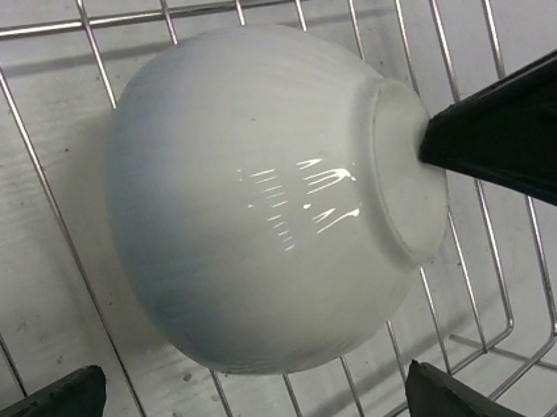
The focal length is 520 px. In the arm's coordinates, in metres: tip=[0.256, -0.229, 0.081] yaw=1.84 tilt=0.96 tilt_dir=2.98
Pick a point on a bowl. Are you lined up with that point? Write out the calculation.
Bowl: at (256, 202)
Spot straight below the gripper: (262, 370)
Offset right in the image ≈ -0.014 m
Offset up in the image ≈ 0.044 m
Image right, in the arm's axes = (cos(yaw), sin(yaw)) = (cos(1.84), sin(1.84)) = (-0.266, 0.964)
Image up, in the arm's axes = (-sin(yaw), cos(yaw)) = (-0.964, -0.266)
Move = offset right × image right + offset up × image up = -0.014 × (-0.266, 0.964) + 0.044 × (-0.964, -0.266) = (-0.039, -0.025) m
New position = tip + move = (0.256, -0.229) + (-0.039, -0.025) = (0.217, -0.254) m
Length of the move = √((-0.039)² + (-0.025)²) = 0.046 m
Lined up (within 0.02 m)? 0.046 ≥ 0.02, so no
